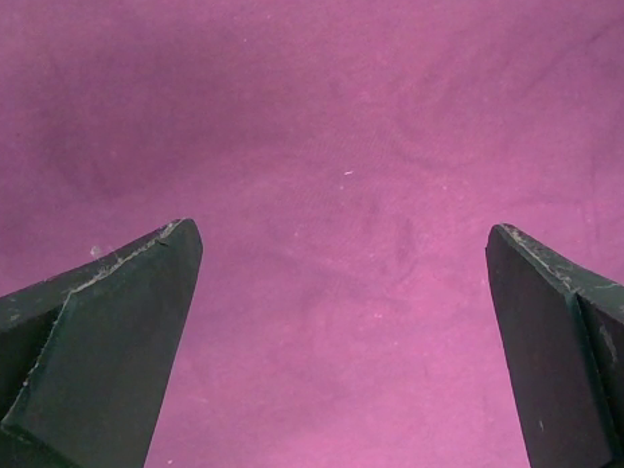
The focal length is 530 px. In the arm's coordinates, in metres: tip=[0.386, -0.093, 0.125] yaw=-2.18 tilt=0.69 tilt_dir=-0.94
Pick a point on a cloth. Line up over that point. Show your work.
Cloth: at (353, 59)
Going straight down, the gripper lands at: (294, 159)
Gap right in the picture: about 0.028 m
Gap up in the picture: about 0.045 m
Picture right, in the arm's axes = (cos(yaw), sin(yaw)) = (cos(-2.18), sin(-2.18)) = (-0.572, -0.820)
Picture up, in the arm's axes = (-sin(yaw), cos(yaw)) = (0.820, -0.572)
Move = gap right * picture right + gap up * picture up = 0.028 * (-0.572, -0.820) + 0.045 * (0.820, -0.572) = (0.021, -0.049) m
Target = tip + move = (0.386, -0.093) + (0.021, -0.049) = (0.407, -0.142) m
Length of the move = sqrt(0.021^2 + (-0.049)^2) = 0.053 m
Lined up to begin with (within 0.02 m)? 0.053 >= 0.02, so no
